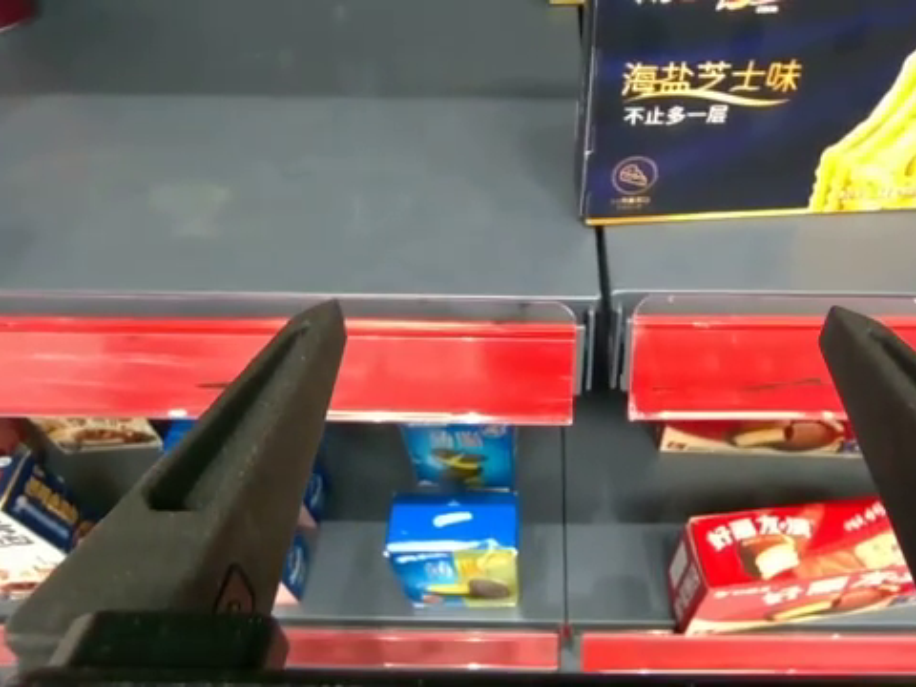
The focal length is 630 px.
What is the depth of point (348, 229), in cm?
24.9
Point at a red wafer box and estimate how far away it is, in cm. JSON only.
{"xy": [789, 563], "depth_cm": 45.4}
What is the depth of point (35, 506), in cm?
46.9
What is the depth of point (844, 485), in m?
0.604
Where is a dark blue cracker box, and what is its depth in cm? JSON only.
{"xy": [451, 542], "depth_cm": 45.5}
